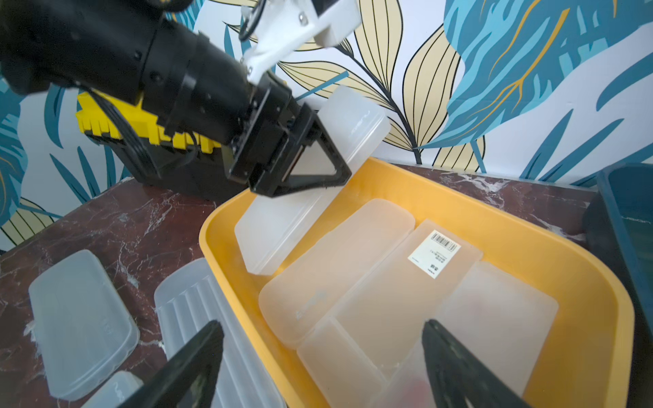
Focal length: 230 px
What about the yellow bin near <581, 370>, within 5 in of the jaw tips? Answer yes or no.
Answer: No.
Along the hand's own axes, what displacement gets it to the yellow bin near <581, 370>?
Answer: Right: 6.8 in, down: 3.0 in and forward: 1.1 in.
